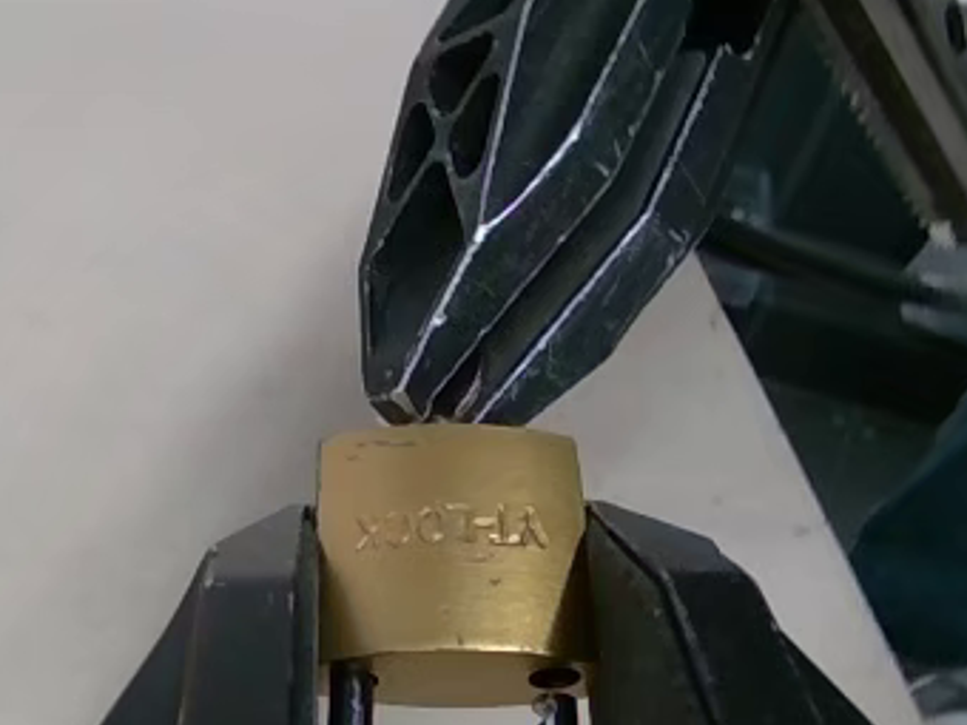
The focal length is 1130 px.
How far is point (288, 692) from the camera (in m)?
0.071
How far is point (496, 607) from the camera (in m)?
0.089
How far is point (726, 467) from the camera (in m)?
0.311
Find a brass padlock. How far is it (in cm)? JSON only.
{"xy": [447, 524], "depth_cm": 9.3}
